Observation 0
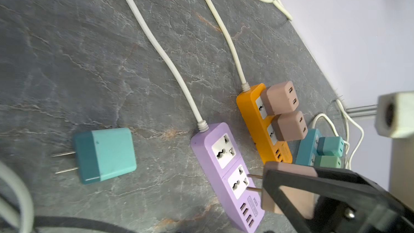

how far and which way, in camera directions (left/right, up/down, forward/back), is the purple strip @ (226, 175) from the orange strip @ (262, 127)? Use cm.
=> 6.4 cm to the left, 6.4 cm down, 5.8 cm back
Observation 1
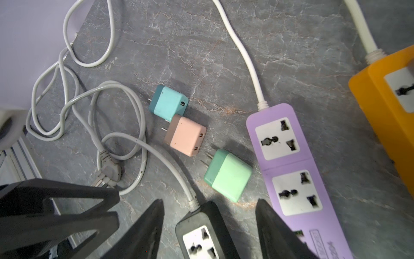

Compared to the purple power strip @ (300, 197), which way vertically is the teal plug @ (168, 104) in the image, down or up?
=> up
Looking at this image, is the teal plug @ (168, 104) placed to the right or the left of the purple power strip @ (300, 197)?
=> left
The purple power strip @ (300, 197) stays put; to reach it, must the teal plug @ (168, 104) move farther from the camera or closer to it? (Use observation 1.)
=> closer
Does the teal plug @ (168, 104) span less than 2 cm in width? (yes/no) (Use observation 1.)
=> no
